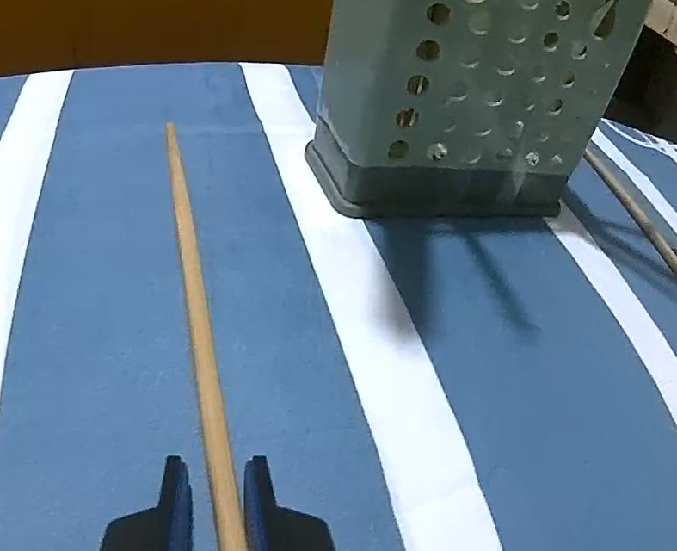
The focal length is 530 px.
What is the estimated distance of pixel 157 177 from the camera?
8.23 inches

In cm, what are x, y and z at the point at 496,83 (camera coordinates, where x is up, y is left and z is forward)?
(7.5, -6.4, 19.0)

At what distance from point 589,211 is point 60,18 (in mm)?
1253

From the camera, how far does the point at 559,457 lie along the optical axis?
0.492 feet

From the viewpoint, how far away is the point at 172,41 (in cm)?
120.1

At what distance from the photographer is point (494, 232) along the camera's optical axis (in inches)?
9.12

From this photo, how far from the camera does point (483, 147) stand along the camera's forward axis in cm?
21.3

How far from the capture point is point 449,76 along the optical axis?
18.2 cm

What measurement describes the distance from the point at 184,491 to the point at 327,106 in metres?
0.168

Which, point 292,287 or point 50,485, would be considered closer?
point 50,485

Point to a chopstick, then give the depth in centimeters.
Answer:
(196,300), 16.3 centimeters

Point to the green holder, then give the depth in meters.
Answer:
(485, 60), 0.181 meters

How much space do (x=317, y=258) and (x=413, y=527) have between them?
0.100 metres

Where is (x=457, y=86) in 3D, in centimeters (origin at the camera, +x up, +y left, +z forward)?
(7.1, -4.7, 18.7)

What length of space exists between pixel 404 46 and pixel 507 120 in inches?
2.40

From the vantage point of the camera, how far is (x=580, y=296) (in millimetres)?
213

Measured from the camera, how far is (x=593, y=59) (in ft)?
0.636

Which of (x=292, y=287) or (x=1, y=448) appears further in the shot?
(x=292, y=287)
